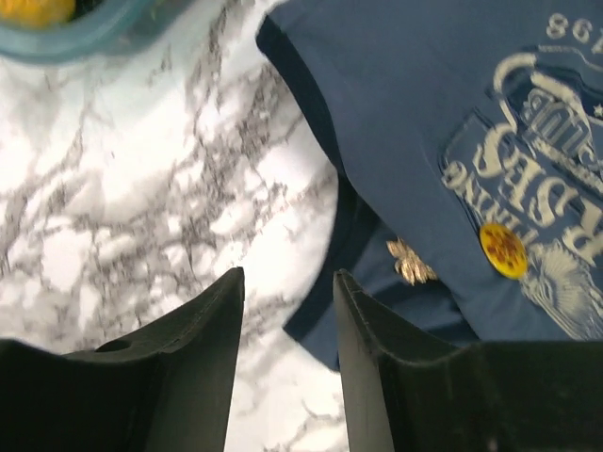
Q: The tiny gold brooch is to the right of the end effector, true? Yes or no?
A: yes
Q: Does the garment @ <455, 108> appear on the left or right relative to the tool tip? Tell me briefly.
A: Hmm, right.
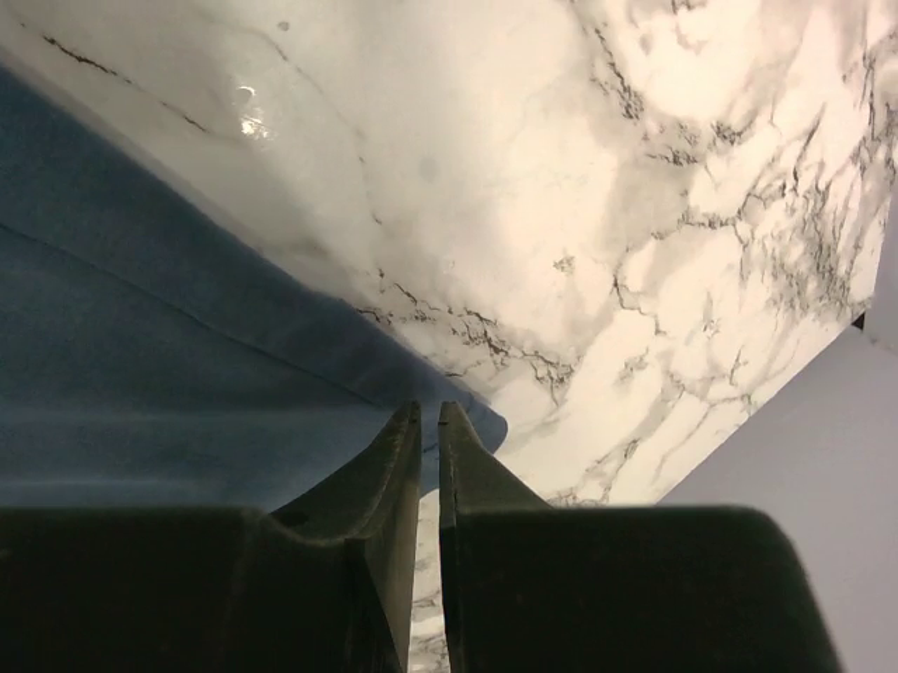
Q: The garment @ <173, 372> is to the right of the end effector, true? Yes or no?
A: no
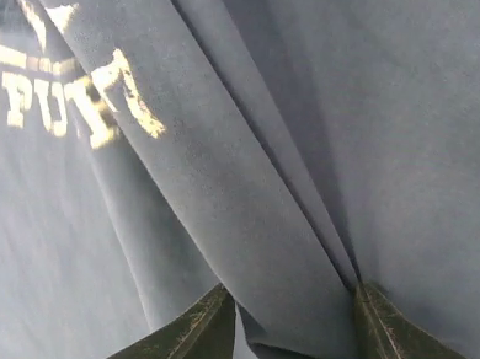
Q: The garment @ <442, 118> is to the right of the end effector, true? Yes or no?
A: yes
